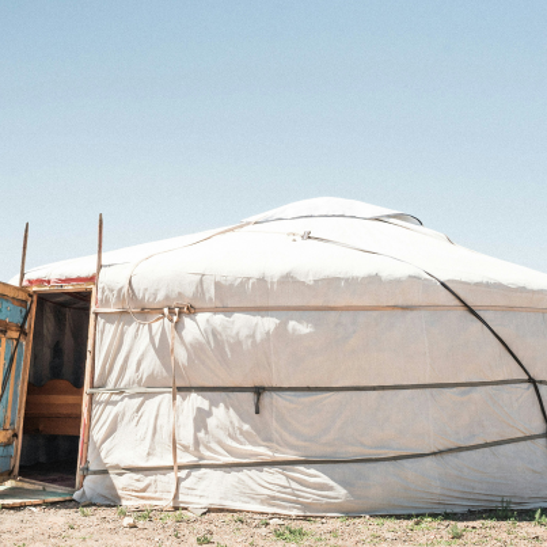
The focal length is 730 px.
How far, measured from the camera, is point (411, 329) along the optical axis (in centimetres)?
557

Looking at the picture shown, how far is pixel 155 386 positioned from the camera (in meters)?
5.94

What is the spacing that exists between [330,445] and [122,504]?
1750 mm

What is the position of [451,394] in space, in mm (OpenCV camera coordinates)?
(1366, 926, 5636)

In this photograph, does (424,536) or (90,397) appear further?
(90,397)

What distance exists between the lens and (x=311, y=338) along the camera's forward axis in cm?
556

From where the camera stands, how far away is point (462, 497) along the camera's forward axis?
18.3ft

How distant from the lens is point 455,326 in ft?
18.6

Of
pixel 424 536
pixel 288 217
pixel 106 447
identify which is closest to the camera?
pixel 424 536

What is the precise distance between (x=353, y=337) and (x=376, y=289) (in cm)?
40

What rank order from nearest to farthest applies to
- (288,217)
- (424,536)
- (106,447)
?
1. (424,536)
2. (106,447)
3. (288,217)

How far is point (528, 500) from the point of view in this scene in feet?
18.9

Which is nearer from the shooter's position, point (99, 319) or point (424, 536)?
point (424, 536)

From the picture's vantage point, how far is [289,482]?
5.52m

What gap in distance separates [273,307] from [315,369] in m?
0.57

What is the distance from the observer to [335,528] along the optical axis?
16.8 ft

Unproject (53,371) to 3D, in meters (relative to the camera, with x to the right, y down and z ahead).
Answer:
(-2.51, 1.11, 8.43)

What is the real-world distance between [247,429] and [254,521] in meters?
0.66

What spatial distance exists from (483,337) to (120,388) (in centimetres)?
296

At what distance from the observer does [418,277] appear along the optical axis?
18.3 ft

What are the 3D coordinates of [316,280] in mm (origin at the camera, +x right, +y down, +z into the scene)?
(332, 52, 5561)

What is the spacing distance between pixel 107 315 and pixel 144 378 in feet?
2.12

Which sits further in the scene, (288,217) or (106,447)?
(288,217)
